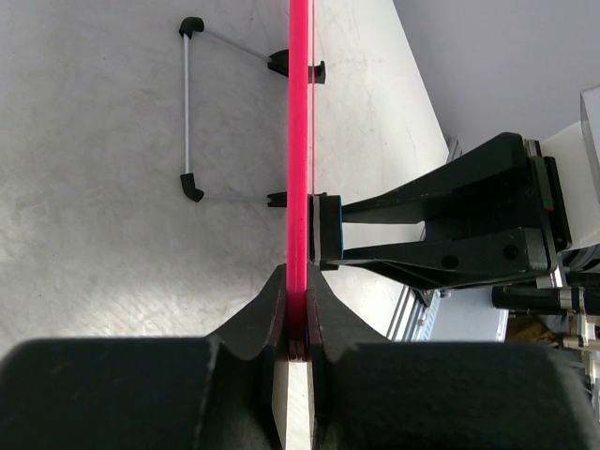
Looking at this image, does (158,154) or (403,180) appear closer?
(158,154)

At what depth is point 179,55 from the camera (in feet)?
1.008

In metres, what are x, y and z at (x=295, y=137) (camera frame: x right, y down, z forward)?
(-0.002, -0.031, 0.121)

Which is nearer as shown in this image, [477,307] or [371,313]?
[371,313]

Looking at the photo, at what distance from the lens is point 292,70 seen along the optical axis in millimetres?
123

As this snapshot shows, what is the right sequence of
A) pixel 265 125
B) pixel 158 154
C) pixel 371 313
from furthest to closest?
pixel 371 313
pixel 265 125
pixel 158 154

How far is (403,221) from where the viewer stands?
0.847ft

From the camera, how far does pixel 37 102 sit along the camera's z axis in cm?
22.9

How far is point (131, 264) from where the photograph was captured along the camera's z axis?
0.882 feet

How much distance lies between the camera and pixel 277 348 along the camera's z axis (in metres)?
0.074

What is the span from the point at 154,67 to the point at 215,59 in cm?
6.5

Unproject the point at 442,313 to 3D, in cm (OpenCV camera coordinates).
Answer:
(26.8, 15.8, 70.1)

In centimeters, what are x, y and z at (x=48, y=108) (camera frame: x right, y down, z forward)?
(-16.3, -7.9, 23.3)

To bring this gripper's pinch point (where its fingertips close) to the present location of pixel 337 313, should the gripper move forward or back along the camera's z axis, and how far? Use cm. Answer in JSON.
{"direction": "back", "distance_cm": 5.5}

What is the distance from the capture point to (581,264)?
0.227 meters

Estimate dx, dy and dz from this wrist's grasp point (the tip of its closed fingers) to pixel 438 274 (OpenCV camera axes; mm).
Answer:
(90, 11, 89)

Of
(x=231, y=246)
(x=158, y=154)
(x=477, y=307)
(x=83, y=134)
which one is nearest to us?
(x=83, y=134)

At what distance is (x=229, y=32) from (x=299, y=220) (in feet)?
0.997

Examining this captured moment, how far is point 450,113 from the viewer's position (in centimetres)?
77.7

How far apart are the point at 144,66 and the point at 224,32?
98 millimetres

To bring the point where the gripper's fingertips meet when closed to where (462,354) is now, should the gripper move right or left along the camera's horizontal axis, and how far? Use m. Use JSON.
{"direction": "right", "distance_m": 0.016}

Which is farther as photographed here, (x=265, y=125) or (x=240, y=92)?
(x=265, y=125)

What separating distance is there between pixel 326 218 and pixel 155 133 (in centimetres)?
16.1

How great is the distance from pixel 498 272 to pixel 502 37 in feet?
2.069

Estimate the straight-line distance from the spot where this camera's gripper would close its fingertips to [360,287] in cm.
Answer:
36.1

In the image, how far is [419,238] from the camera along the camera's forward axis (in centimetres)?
63.9

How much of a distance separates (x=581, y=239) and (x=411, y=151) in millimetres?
493
